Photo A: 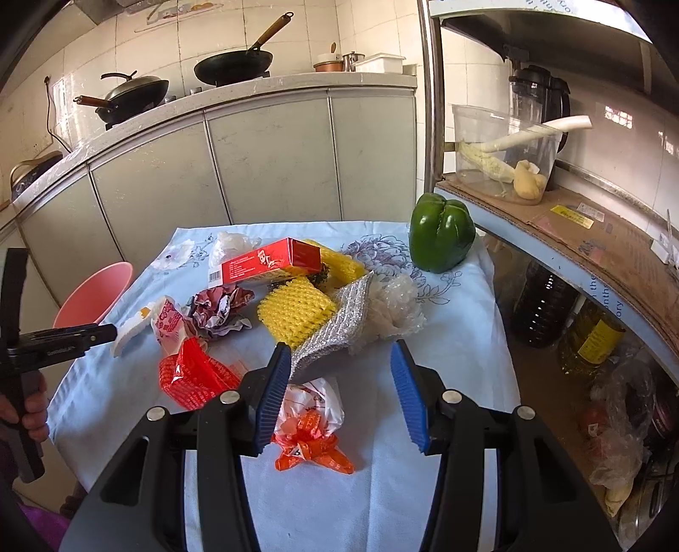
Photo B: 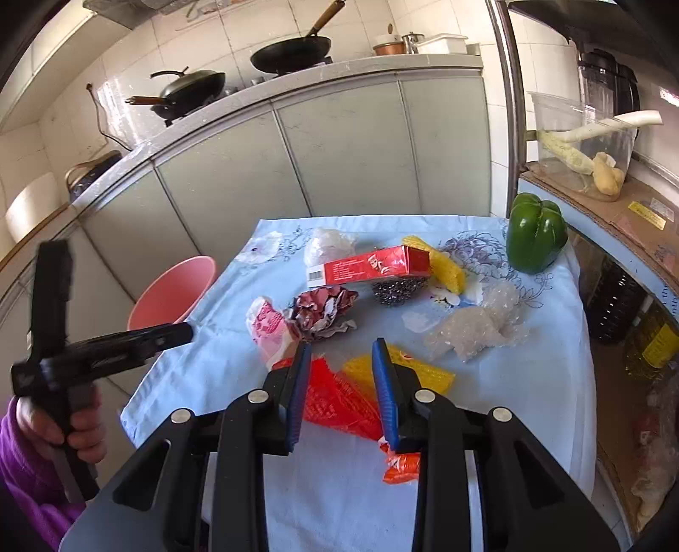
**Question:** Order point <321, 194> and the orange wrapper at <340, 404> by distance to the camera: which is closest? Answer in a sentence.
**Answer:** Out of point <321, 194> and the orange wrapper at <340, 404>, closest to the camera is the orange wrapper at <340, 404>.

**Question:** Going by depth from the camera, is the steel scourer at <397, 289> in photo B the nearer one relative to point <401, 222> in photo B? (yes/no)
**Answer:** yes

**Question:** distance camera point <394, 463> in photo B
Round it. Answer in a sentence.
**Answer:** Point <394, 463> in photo B has a depth from the camera of 14 cm.

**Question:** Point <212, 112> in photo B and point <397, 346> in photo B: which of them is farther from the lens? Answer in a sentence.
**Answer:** Between point <212, 112> in photo B and point <397, 346> in photo B, the greater distance from the camera belongs to point <212, 112> in photo B.

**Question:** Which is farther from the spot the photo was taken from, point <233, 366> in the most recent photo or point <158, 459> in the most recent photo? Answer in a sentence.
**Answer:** For point <233, 366> in the most recent photo versus point <158, 459> in the most recent photo, the deeper object is point <233, 366> in the most recent photo.

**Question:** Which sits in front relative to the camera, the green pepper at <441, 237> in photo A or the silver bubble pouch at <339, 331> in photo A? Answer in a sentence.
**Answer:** From the camera's viewpoint, the closer of the green pepper at <441, 237> in photo A and the silver bubble pouch at <339, 331> in photo A is the silver bubble pouch.

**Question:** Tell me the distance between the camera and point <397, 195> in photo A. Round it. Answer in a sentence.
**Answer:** The distance between the lens and point <397, 195> in photo A is 104 cm.

